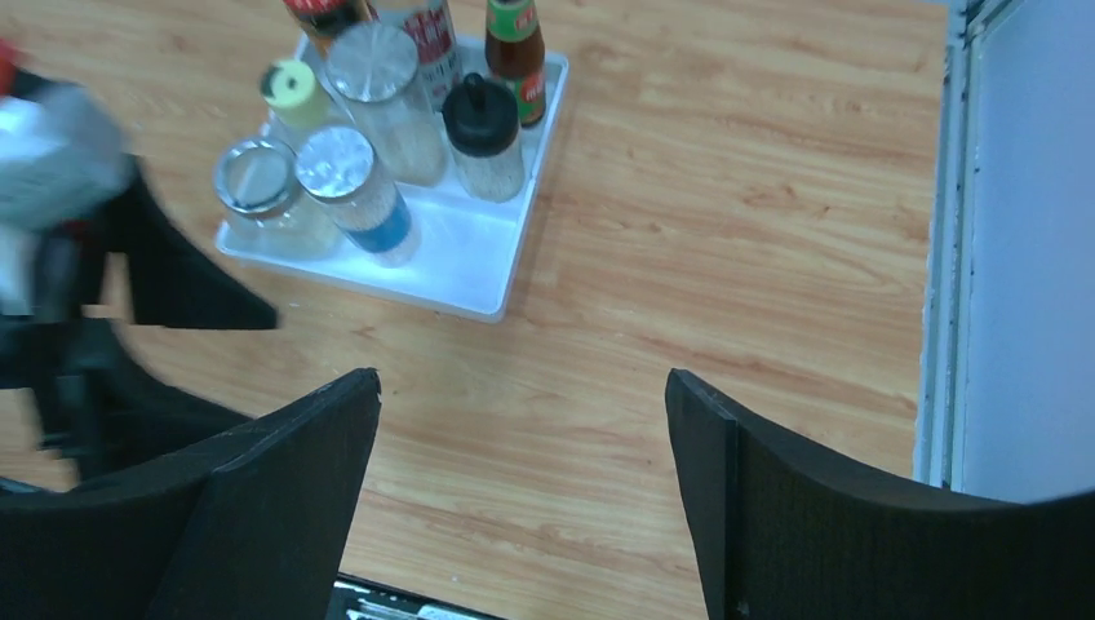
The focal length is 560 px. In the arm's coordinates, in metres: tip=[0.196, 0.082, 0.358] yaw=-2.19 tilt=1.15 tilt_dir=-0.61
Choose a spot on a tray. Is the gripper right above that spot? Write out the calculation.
Tray: at (453, 280)
Where the gripper would land: (539, 440)
Gap right in the picture ≈ -0.082 m
Gap up in the picture ≈ 0.146 m
Picture right, in the arm's axes = (cos(yaw), sin(yaw)) = (cos(-2.19), sin(-2.19)) = (-0.580, -0.814)
Picture up, in the arm's axes = (-sin(yaw), cos(yaw)) = (0.814, -0.580)
Move = gap right · picture right + gap up · picture up = -0.082 · (-0.580, -0.814) + 0.146 · (0.814, -0.580) = (0.166, -0.018) m
Target = tip + move = (0.196, 0.082) + (0.166, -0.018) = (0.362, 0.064) m
Distance to move = √(0.166² + (-0.018)²) = 0.167 m
Lined up (within 0.02 m)? 0.167 ≥ 0.02, so no
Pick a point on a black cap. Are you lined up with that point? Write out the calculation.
Black cap: at (480, 102)
Where the gripper would land: (539, 440)
Gap right in the picture ≈ -0.047 m
Gap up in the picture ≈ 0.256 m
Picture right, in the arm's axes = (cos(yaw), sin(yaw)) = (cos(-2.19), sin(-2.19)) = (-0.580, -0.814)
Picture up, in the arm's axes = (-sin(yaw), cos(yaw)) = (0.814, -0.580)
Move = gap right · picture right + gap up · picture up = -0.047 · (-0.580, -0.814) + 0.256 · (0.814, -0.580) = (0.236, -0.110) m
Target = tip + move = (0.196, 0.082) + (0.236, -0.110) = (0.432, -0.028) m
Distance to move = √(0.236² + (-0.110)²) = 0.260 m
Lined up (within 0.02 m)? 0.260 ≥ 0.02, so no
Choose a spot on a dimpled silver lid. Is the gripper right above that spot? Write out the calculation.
Dimpled silver lid: at (336, 158)
Where the gripper would land: (539, 440)
Gap right in the picture ≈ -0.144 m
Gap up in the picture ≈ 0.187 m
Picture right, in the arm's axes = (cos(yaw), sin(yaw)) = (cos(-2.19), sin(-2.19)) = (-0.580, -0.814)
Picture up, in the arm's axes = (-sin(yaw), cos(yaw)) = (0.814, -0.580)
Move = gap right · picture right + gap up · picture up = -0.144 · (-0.580, -0.814) + 0.187 · (0.814, -0.580) = (0.236, 0.009) m
Target = tip + move = (0.196, 0.082) + (0.236, 0.009) = (0.432, 0.091) m
Distance to move = √(0.236² + 0.009²) = 0.236 m
Lined up (within 0.02 m)? 0.236 ≥ 0.02, so no
